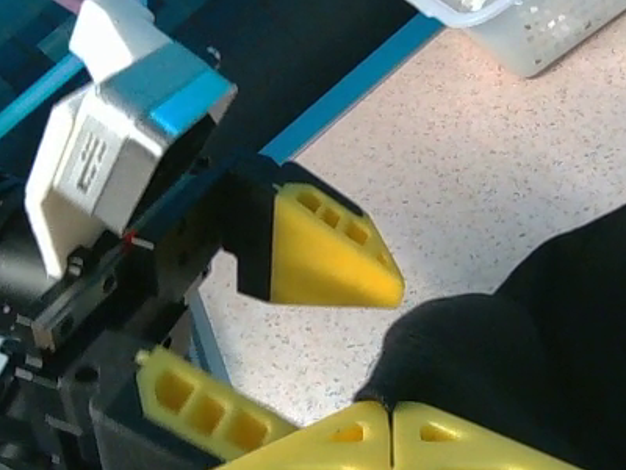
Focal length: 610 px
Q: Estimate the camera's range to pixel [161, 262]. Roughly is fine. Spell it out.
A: Twenty-one centimetres
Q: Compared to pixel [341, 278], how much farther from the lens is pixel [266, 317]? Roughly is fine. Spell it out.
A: Thirty-one centimetres
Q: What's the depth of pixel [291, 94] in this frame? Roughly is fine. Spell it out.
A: Seventy-five centimetres
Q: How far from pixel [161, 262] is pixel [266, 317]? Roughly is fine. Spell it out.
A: Thirty-five centimetres
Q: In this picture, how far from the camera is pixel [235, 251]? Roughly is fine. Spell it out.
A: Twenty-six centimetres
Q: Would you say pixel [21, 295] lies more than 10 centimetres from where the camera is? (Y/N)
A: Y
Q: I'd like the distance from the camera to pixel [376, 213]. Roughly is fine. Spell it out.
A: Fifty-five centimetres
